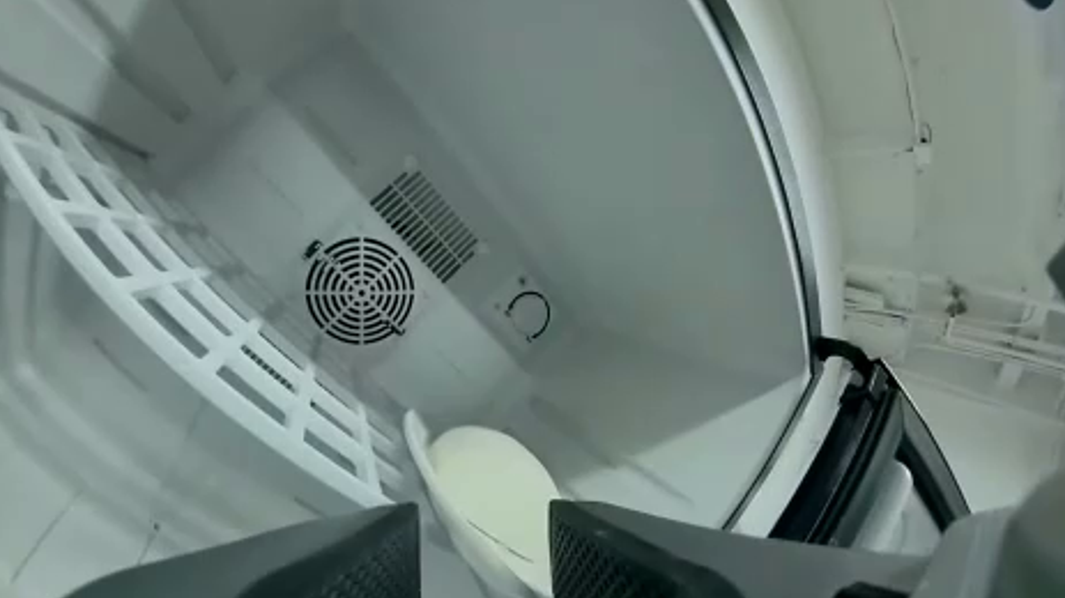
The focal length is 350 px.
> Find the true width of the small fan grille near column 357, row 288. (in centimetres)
8cm
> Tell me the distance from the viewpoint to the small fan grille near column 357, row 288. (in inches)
9in
